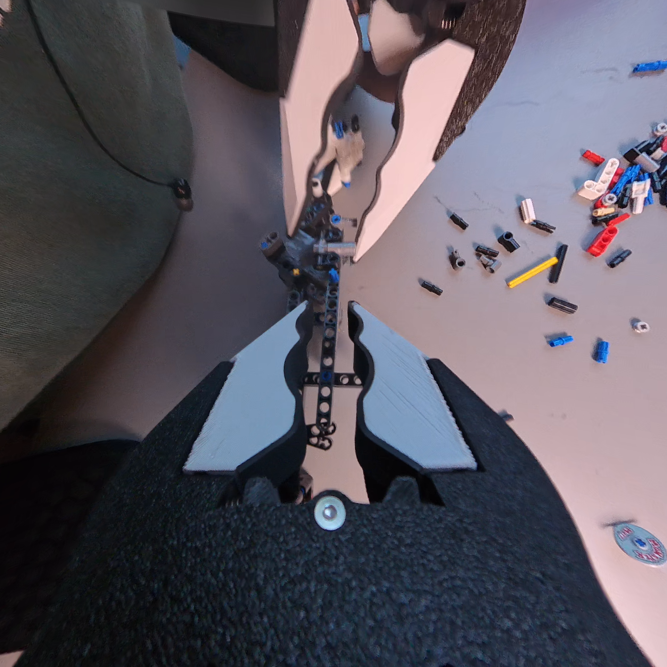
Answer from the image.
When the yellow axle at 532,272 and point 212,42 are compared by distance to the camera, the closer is the yellow axle at 532,272.
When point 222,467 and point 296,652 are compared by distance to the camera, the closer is point 296,652.
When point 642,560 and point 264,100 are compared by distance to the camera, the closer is point 642,560.
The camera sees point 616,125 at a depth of 22.3 centimeters.
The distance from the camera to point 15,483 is 20.6 centimeters.
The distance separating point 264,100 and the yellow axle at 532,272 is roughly 27.4 centimeters.
